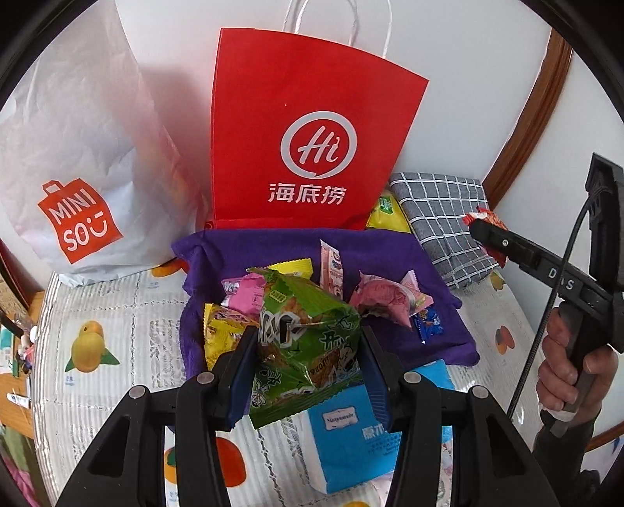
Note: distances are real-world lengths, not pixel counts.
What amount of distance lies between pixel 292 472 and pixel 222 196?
0.298 metres

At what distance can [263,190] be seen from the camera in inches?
10.31

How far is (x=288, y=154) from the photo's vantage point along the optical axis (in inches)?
9.11

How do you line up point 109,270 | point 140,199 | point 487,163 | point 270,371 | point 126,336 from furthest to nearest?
point 487,163
point 109,270
point 126,336
point 140,199
point 270,371

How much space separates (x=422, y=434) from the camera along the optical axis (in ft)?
0.154

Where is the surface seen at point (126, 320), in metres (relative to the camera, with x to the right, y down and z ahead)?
(-0.209, 0.057, 0.215)

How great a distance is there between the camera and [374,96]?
0.635 feet

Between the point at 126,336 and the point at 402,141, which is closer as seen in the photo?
the point at 126,336

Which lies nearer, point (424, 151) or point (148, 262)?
point (148, 262)

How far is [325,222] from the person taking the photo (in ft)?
1.074

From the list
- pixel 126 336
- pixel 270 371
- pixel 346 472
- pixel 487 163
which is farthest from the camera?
pixel 487 163

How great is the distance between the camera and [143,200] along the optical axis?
0.604ft

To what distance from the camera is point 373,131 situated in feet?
0.752

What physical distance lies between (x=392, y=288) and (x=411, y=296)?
0.082 ft

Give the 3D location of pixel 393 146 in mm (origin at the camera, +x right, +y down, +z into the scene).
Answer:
(105, -153, 252)

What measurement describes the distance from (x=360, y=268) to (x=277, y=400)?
0.266 metres

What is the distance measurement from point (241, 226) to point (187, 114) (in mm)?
177

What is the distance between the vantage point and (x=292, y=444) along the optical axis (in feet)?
0.608

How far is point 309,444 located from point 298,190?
0.262m

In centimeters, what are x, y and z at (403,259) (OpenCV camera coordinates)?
(14.9, -1.8, 35.6)

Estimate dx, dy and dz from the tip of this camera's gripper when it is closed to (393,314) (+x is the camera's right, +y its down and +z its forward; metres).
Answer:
(0.096, 0.014, 0.126)

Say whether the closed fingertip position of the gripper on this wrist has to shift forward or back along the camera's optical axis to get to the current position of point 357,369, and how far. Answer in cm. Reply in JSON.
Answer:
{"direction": "back", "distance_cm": 2.0}

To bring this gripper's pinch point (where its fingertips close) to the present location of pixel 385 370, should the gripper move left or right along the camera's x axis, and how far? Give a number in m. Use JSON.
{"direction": "right", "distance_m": 0.028}

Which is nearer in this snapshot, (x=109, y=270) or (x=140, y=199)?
(x=140, y=199)

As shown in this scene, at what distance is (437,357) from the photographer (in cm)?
24.2

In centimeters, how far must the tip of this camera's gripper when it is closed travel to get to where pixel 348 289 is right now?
18.9

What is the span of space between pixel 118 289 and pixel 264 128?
0.846 ft
